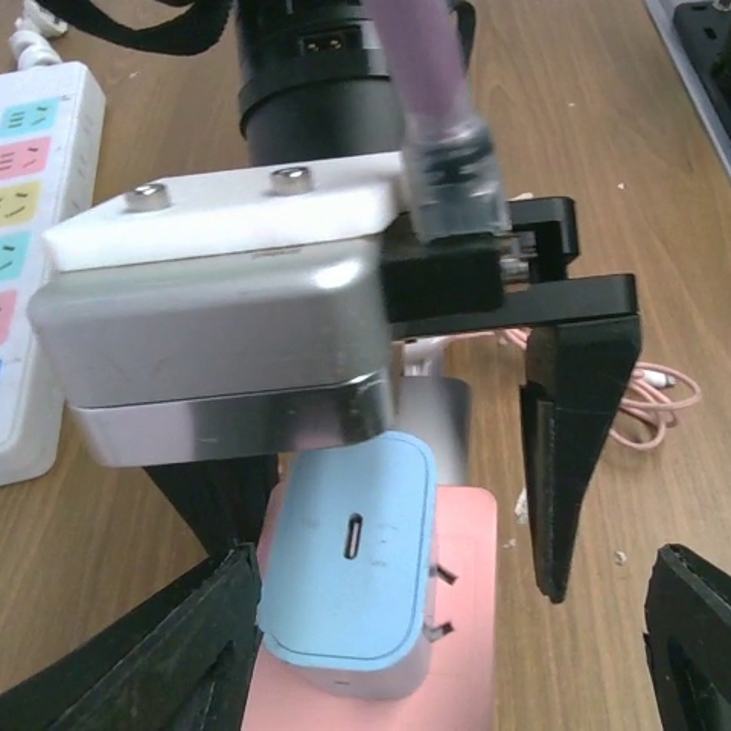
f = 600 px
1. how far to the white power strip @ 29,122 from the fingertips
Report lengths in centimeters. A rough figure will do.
It measures 41 cm.
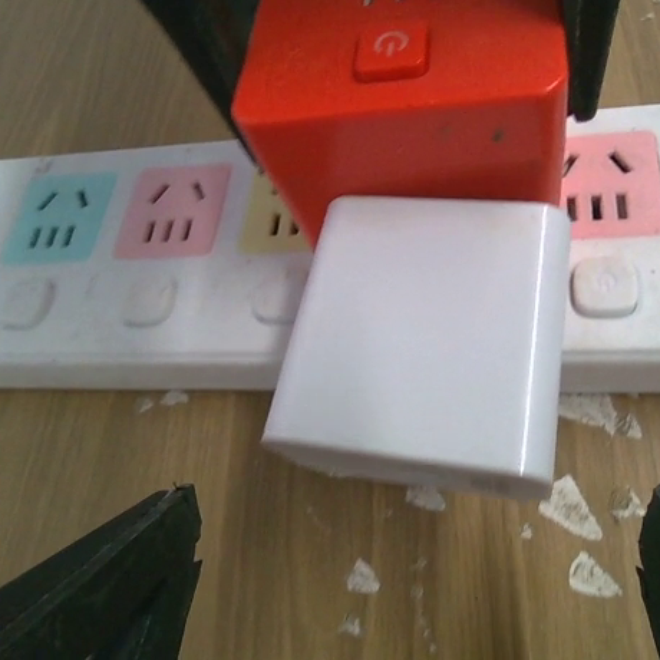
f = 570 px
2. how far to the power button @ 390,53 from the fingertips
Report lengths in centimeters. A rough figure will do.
It measures 8 cm.
